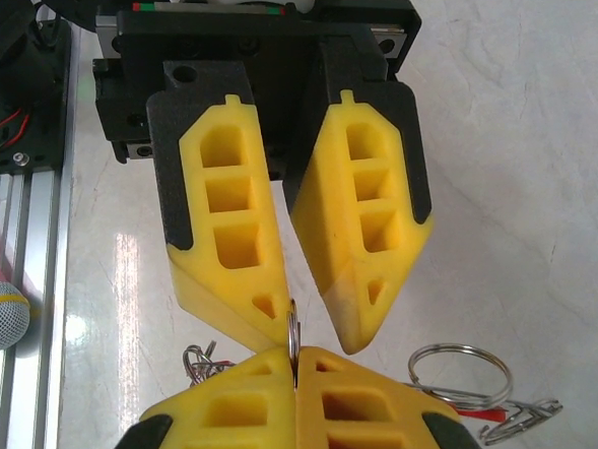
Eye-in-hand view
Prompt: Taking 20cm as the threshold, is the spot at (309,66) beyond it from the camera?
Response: no

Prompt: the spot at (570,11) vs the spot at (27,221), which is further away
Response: It's the spot at (570,11).

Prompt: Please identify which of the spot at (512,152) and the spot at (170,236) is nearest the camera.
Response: The spot at (170,236), it seems.

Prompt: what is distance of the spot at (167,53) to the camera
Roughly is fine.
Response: About 11cm.

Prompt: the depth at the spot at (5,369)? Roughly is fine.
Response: I'd say 32cm.

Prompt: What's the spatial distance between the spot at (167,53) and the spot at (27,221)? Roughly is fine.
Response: 35cm

